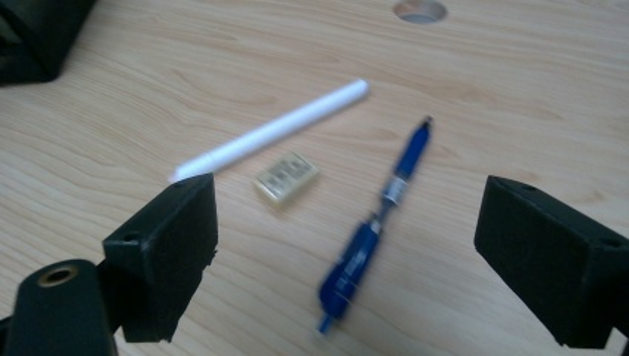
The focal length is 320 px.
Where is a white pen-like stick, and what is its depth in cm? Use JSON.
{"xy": [215, 159], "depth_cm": 19.5}
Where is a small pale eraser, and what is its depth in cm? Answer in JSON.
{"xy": [281, 181], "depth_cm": 17.9}
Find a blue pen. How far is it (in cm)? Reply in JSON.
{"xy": [341, 282], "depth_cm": 14.9}
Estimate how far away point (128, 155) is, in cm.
21.4
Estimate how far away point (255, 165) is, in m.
0.203
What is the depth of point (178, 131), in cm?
22.4
